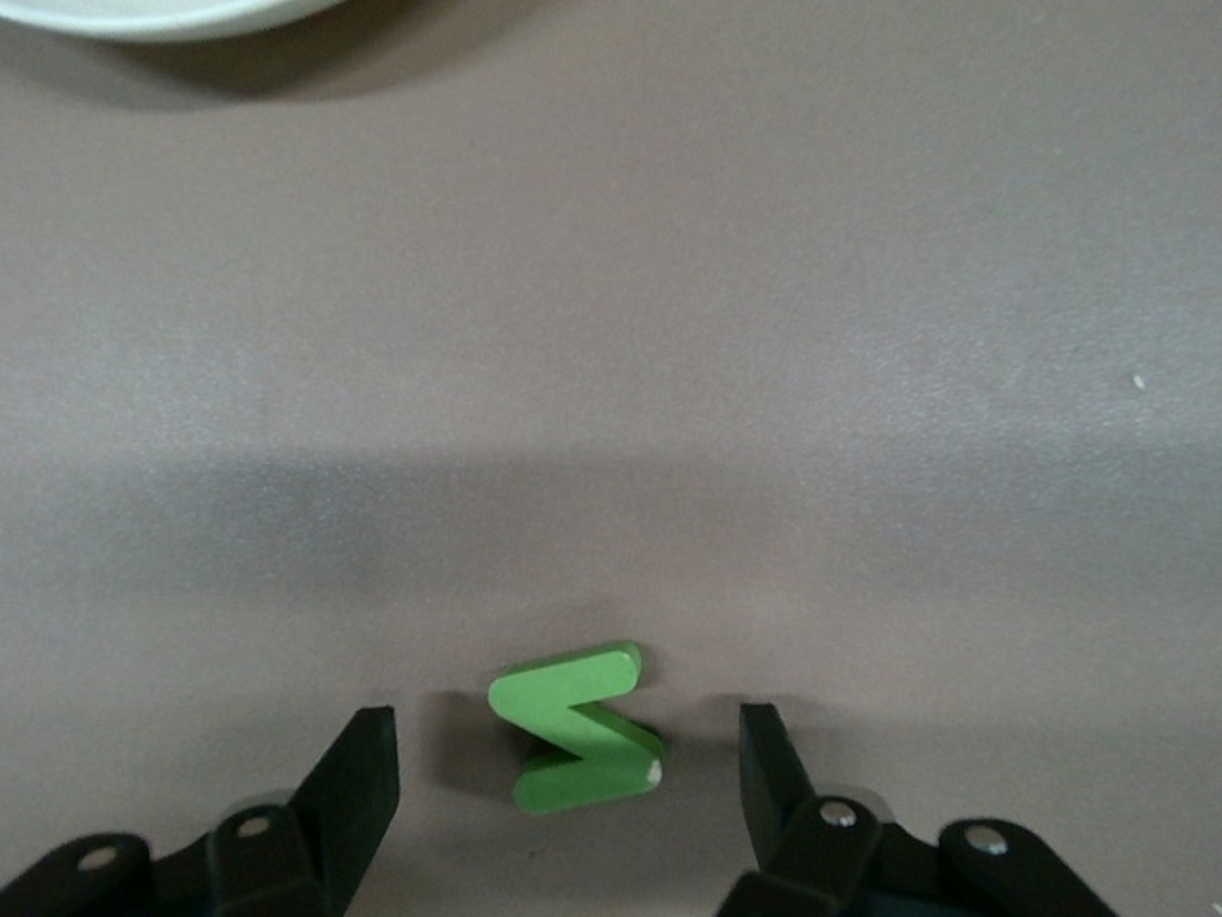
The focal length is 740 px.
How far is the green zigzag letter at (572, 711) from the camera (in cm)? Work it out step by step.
Physical span ≈ 3.0 cm
Opposite edges: (560, 657), (594, 801)
Apparent span = √((594 − 560)² + (801 − 657)²) = 148 px
Depth = focal length × physical span / apparent span = 740 × 3.0 / 148 = 15.0 cm
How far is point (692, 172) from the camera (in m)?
0.16
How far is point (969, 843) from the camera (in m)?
0.10
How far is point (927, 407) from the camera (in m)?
0.15
